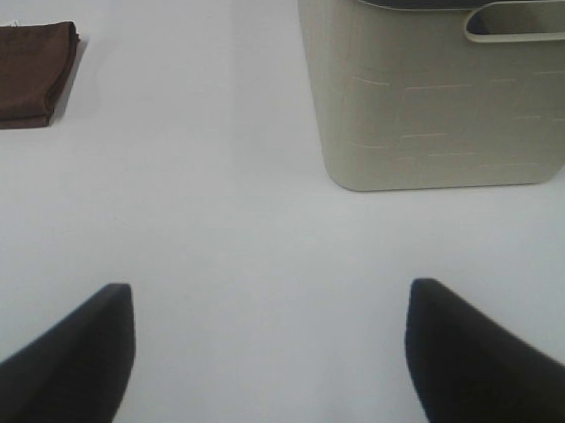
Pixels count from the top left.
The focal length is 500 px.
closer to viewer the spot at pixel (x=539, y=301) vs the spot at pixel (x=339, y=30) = The spot at pixel (x=339, y=30).
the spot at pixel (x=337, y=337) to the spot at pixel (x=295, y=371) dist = 1.6 inches.
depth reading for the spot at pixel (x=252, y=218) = 17.4 inches.
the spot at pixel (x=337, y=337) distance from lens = 14.8 inches.
